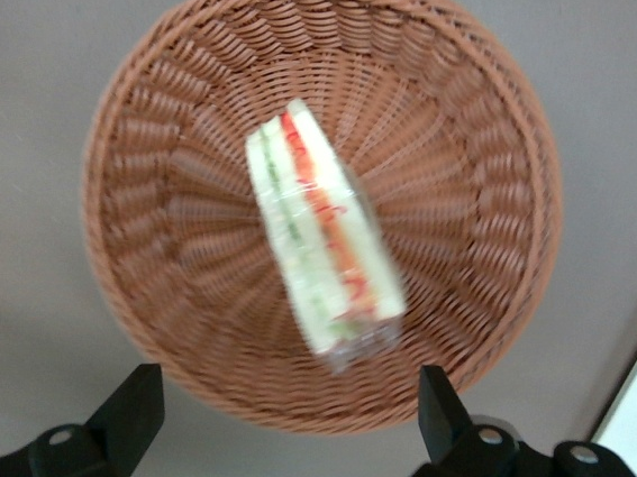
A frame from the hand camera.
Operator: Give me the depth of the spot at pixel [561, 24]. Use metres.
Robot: Its depth is about 0.28 m.
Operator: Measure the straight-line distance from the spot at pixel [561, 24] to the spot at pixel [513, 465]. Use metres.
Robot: 0.28 m
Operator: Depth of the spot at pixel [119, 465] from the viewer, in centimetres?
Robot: Close to 12 cm.
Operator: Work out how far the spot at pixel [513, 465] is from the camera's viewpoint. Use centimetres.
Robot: Around 10 cm.
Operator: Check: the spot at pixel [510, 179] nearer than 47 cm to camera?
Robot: yes
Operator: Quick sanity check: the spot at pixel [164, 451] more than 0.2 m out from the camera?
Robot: yes
